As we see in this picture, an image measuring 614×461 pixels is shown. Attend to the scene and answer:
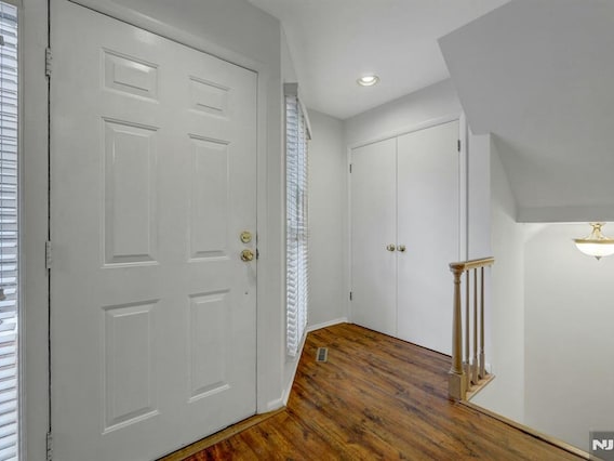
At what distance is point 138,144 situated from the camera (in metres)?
1.31

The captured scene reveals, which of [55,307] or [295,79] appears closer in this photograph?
[55,307]

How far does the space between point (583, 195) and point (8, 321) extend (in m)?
3.45

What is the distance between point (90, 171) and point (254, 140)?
0.80 meters

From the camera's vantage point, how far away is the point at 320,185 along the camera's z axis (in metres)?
3.18

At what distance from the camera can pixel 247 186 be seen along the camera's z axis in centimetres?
164

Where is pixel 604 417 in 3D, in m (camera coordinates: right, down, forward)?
(2.86, 1.79, 2.69)

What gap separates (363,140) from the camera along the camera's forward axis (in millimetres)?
3161

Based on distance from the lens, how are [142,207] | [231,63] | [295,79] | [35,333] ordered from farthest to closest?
1. [295,79]
2. [231,63]
3. [142,207]
4. [35,333]

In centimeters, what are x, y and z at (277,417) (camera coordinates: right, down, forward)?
(-17, 109, 168)

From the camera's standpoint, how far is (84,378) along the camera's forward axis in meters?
1.18

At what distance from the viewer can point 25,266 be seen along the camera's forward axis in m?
1.06

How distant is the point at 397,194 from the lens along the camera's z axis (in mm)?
2853

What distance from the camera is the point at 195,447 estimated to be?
1432mm

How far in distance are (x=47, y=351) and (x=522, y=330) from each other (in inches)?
132

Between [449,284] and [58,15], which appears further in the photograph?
[449,284]

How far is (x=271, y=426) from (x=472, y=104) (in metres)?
2.51

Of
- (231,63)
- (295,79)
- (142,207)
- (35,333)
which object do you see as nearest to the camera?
(35,333)

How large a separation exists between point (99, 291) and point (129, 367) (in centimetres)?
37

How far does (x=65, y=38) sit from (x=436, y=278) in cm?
281

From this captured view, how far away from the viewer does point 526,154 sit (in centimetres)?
213

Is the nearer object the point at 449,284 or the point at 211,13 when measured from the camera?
the point at 211,13

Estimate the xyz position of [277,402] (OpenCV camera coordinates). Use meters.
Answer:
(-0.18, 1.05, 1.75)
